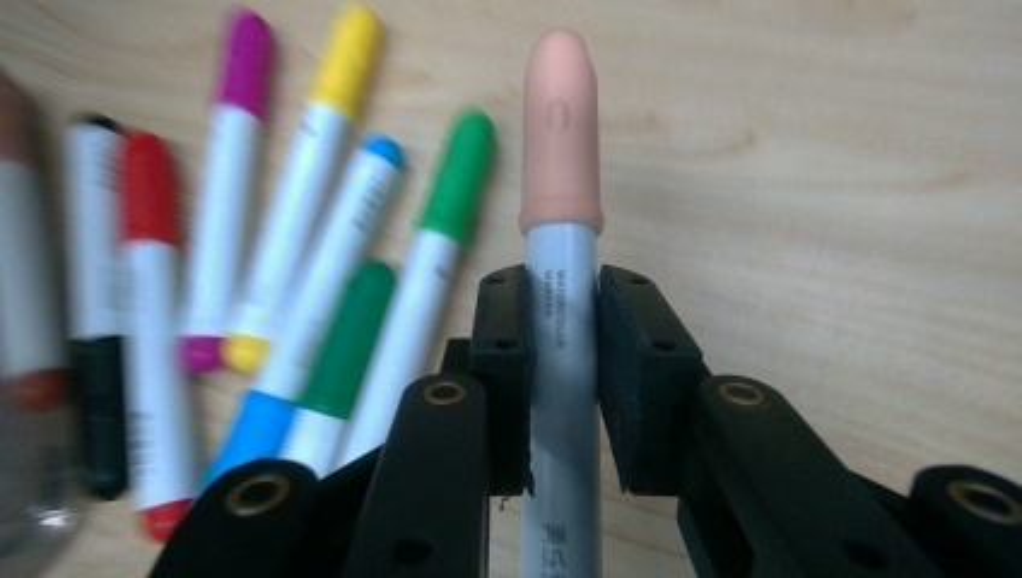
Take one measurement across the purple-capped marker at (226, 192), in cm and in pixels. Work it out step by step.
Physical size ≈ 1.4 cm
Endpoints: (203, 188), (248, 196)
Apparent size = √((248 − 203)² + (196 − 188)²) = 46 px
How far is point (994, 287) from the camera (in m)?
0.153
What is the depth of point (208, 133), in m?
0.198
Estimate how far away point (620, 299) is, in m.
0.090
